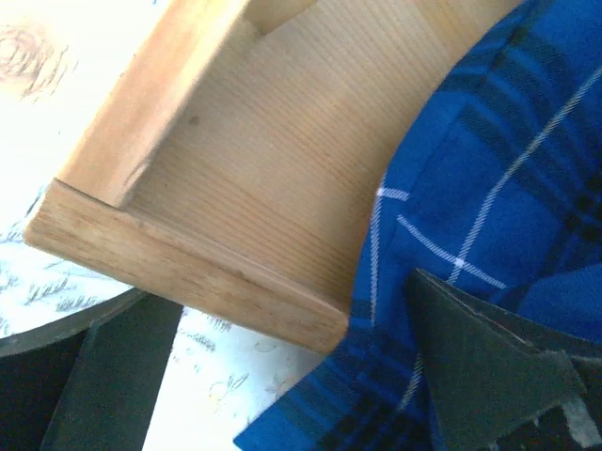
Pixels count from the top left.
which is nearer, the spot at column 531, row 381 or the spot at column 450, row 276 the spot at column 531, row 381
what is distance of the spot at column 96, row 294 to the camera approximately 13.5 cm
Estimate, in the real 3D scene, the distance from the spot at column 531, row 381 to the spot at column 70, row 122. approximately 14.8 cm
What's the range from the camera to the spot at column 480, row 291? approximately 13.4 cm
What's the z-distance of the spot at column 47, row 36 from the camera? approximately 11.4 cm
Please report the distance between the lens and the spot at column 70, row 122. approximately 12.1 cm
